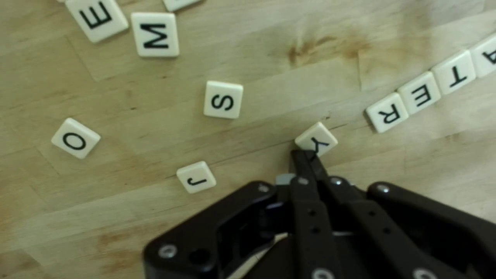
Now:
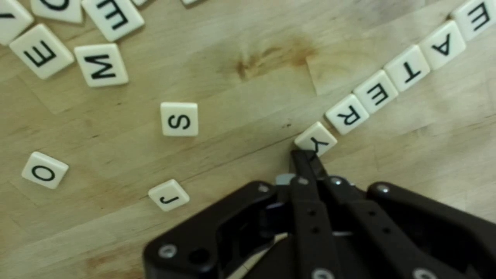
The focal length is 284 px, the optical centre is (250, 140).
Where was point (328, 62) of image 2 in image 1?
[379, 58]
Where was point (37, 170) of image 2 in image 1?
[68, 138]
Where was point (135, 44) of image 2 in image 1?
[192, 17]
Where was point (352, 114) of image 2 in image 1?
[393, 112]
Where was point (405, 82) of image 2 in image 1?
[450, 86]
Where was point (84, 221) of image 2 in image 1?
[105, 195]
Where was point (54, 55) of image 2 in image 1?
[110, 19]
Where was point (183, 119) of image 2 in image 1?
[227, 100]
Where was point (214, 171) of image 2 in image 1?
[246, 157]
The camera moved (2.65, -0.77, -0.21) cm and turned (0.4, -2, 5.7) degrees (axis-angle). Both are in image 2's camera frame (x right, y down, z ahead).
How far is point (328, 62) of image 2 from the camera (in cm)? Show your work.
Match in image 1: (379, 58)
Lens distortion: small
Corrected for the turn = (379, 58) rotated by (-0.4, 2, -5.7) degrees = (382, 46)
Parallax in x = 382 - 328 = 54 px
Pixels from centre = 382 - 250 = 132 px
Depth = (focal length * move right - pixels from centre * move ahead) / parallax = (284 * 2.65 - 132 * (-0.21)) / 54 = (752.6 - (-27.72)) / 54 = 780.32 / 54 = 14.5 cm
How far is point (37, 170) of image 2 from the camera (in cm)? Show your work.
Match in image 1: (68, 138)
Lens distortion: small
Corrected for the turn = (68, 138) rotated by (-0.4, 2, -5.7) degrees = (82, 157)
Parallax in x = 82 - 37 = 45 px
Pixels from centre = 82 - 250 = -168 px
Depth = (focal length * move right - pixels from centre * move ahead) / parallax = (284 * 2.65 - (-168) * (-0.21)) / 45 = (752.6 - 35.28) / 45 = 717.32 / 45 = 15.9 cm
